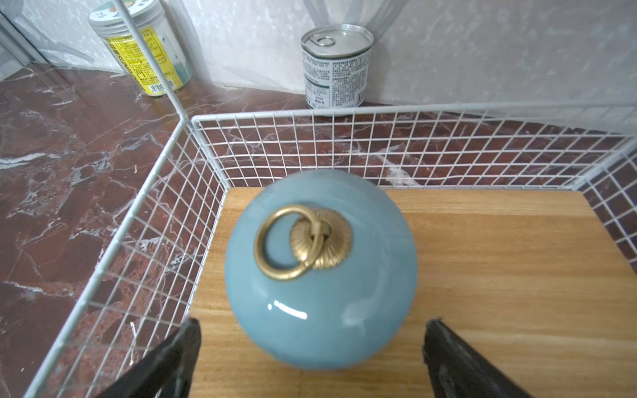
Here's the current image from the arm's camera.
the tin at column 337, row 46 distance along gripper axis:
20 cm
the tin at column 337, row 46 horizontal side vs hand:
Right
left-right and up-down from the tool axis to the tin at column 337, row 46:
2 cm right, 12 cm up
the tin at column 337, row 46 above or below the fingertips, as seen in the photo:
Above
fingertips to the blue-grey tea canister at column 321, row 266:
4 cm
